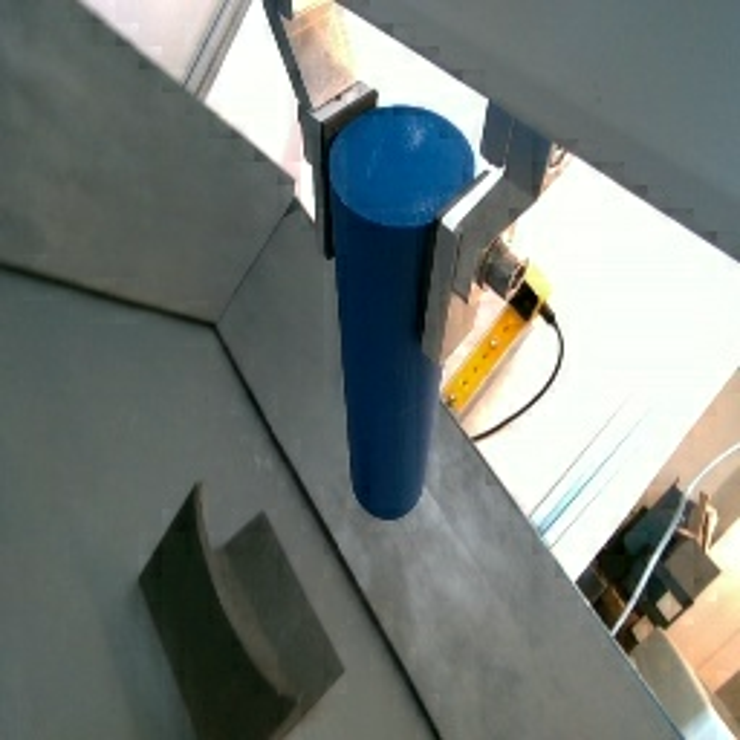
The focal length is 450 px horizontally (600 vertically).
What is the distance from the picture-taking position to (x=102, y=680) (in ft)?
0.844

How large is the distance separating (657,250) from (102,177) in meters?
0.672

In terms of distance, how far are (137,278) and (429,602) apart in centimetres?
41.5

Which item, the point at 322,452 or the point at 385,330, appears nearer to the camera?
the point at 385,330

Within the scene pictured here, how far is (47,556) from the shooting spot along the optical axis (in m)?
0.277

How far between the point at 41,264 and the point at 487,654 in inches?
20.51

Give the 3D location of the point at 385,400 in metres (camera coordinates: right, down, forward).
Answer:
(0.008, 0.007, 0.155)

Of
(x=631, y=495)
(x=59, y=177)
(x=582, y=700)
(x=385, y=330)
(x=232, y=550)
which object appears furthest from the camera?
(x=631, y=495)

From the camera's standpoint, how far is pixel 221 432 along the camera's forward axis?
0.484m

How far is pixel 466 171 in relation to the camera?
0.122 meters

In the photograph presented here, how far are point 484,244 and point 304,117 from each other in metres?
0.058

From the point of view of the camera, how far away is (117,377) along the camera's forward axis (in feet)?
1.373

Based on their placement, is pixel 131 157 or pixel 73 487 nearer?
pixel 73 487

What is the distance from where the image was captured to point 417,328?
13.4 cm

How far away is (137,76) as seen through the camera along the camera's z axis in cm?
48.6

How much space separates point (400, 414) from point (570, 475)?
1.677 feet

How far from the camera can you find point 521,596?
0.497 meters

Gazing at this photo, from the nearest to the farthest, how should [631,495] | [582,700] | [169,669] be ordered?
[169,669]
[582,700]
[631,495]

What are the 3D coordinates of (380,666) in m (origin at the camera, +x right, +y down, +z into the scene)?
(0.018, 0.215, 0.439)

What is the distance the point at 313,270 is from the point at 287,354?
4.80 inches

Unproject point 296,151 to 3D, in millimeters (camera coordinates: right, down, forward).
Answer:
(-124, -316, 859)

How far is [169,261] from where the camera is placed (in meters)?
0.535

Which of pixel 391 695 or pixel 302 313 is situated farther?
pixel 302 313
